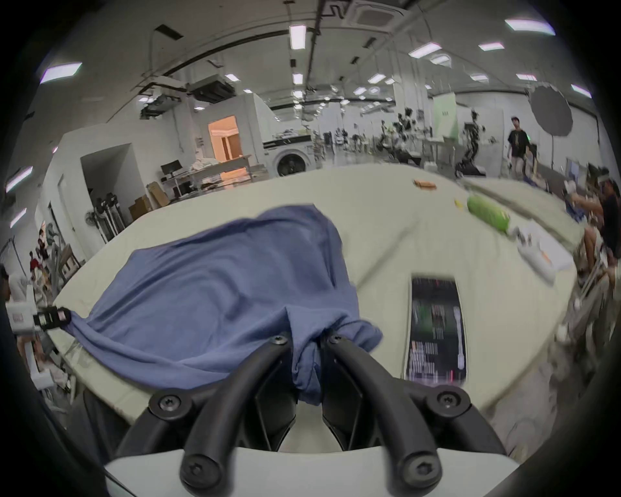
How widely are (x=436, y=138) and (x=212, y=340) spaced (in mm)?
5788

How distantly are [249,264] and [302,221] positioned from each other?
0.144m

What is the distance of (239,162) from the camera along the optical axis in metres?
1.960

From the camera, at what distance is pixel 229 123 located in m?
5.402

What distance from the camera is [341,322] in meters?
0.131

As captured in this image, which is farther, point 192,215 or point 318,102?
point 318,102

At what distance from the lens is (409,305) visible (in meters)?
0.199

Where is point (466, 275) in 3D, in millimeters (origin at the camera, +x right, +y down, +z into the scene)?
(242, 42, 217)

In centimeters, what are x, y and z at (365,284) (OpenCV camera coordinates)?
(7.8, 5.0, 24.9)

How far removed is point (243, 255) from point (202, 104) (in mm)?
7951

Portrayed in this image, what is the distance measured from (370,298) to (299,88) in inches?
342.95

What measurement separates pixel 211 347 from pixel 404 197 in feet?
1.945

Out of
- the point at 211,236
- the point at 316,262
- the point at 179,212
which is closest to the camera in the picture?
the point at 316,262

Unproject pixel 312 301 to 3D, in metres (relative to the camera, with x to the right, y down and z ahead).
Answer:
(0.003, 0.066, 0.226)

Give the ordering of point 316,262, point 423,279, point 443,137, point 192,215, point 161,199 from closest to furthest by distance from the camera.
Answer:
point 423,279, point 316,262, point 192,215, point 443,137, point 161,199

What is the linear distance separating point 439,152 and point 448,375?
653.6 centimetres

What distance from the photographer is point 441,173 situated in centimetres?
322.3

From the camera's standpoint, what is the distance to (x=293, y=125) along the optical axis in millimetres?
6576

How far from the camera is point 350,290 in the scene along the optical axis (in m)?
0.230

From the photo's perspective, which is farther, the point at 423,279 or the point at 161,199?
the point at 161,199

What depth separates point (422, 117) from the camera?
15.660 feet

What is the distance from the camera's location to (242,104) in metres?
5.031

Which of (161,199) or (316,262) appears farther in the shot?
(161,199)
